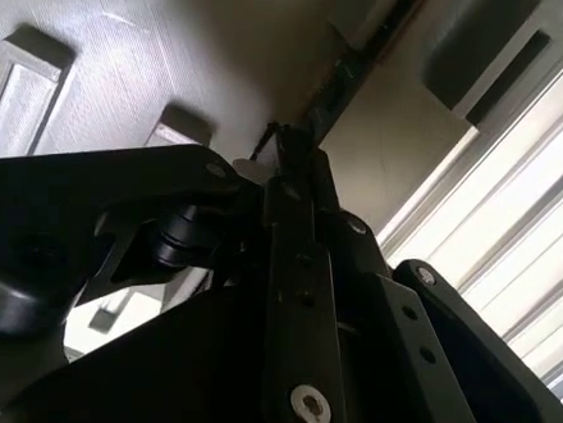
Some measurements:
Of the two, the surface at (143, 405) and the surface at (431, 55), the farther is the surface at (431, 55).
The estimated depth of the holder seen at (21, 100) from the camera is 14.3 centimetres.
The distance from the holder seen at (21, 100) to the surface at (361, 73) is 9.9 centimetres.
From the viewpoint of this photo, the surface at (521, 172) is 18.7 centimetres away.
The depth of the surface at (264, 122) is 16.1 centimetres.
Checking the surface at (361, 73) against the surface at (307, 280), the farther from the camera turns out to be the surface at (361, 73).
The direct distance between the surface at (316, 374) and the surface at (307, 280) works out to 2.1 centimetres.
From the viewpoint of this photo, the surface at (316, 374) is 6.9 centimetres away.
